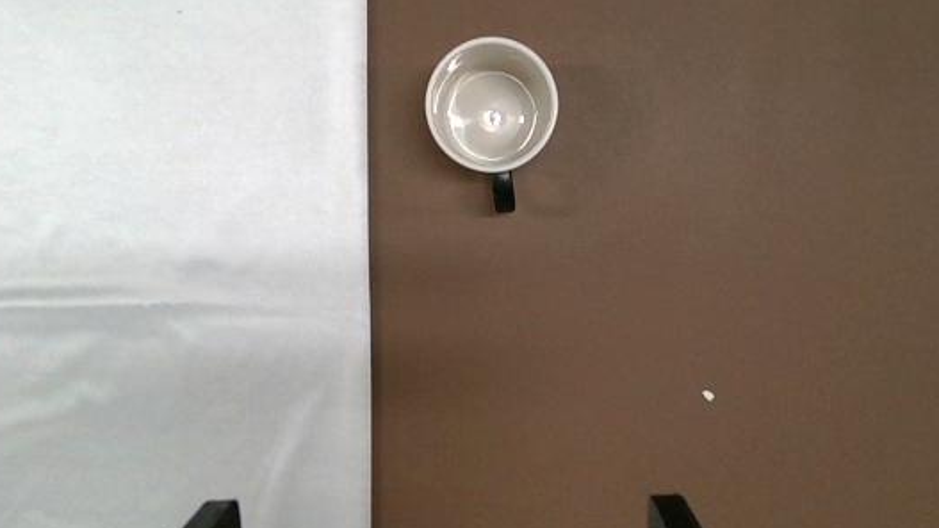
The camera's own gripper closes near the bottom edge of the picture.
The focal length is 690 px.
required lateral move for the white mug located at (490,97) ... right
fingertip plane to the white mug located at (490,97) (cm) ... 42
